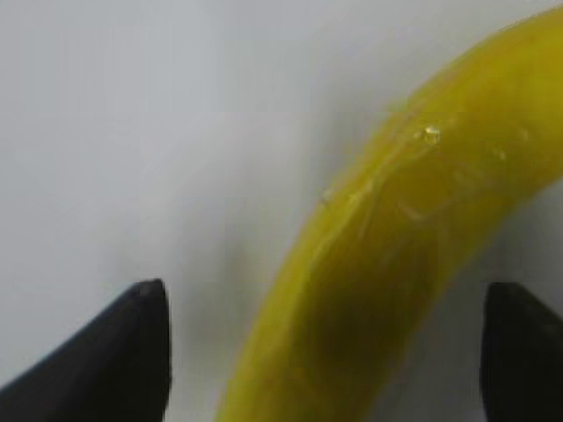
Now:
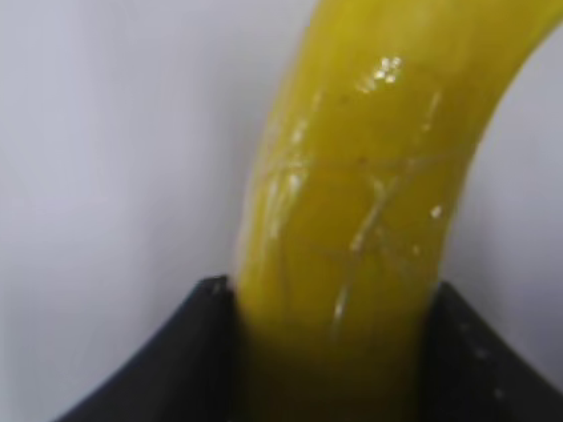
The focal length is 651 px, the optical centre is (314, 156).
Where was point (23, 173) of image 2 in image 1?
[217, 139]
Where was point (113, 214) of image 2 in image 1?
[285, 176]
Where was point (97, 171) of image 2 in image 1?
[275, 139]
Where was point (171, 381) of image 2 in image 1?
on the gripper
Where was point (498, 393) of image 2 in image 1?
on the gripper
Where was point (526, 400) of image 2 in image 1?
on the gripper
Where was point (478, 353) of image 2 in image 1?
on the gripper
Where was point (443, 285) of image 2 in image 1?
on the gripper
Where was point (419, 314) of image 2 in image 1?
on the gripper
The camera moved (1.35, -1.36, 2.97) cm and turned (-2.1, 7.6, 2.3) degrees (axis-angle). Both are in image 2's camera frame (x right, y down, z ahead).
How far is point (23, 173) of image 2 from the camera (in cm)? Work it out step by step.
Match in image 1: (217, 139)
Lens distortion: small
With the camera's turn undone = (217, 139) rotated by (2.1, -7.6, -2.3) degrees = (125, 120)
Parallax in x = 125 - 23 = 102 px
Pixels from centre = 125 - 314 = -189 px
Depth = (focal length * move right - pixels from centre * move ahead) / parallax = (651 * 1.35 - (-189) * 2.97) / 102 = (878.85 - (-561.33)) / 102 = 1440.18 / 102 = 14.1 cm
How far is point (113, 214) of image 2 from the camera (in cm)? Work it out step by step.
Match in image 1: (285, 176)
Lens distortion: small
With the camera's turn undone = (285, 176) rotated by (2.1, -7.6, -2.3) degrees = (198, 155)
Parallax in x = 198 - 113 = 85 px
Pixels from centre = 198 - 314 = -116 px
Depth = (focal length * move right - pixels from centre * move ahead) / parallax = (651 * 1.35 - (-116) * 2.97) / 85 = (878.85 - (-344.52)) / 85 = 1223.37 / 85 = 14.4 cm
